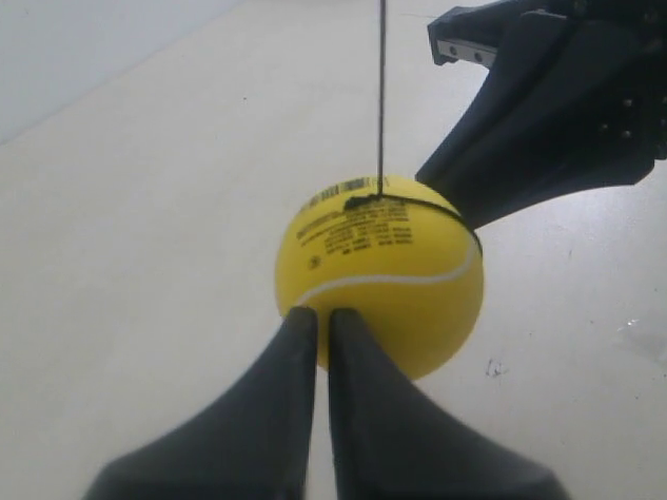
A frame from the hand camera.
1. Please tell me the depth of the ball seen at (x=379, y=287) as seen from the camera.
4.6 inches
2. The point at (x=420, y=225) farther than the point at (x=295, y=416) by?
1.9 inches
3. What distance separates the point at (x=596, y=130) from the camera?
5.7 inches
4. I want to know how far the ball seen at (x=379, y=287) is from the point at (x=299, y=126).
15.2 inches
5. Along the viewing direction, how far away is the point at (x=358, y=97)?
20.1 inches
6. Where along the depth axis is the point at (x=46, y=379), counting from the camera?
11.7 inches
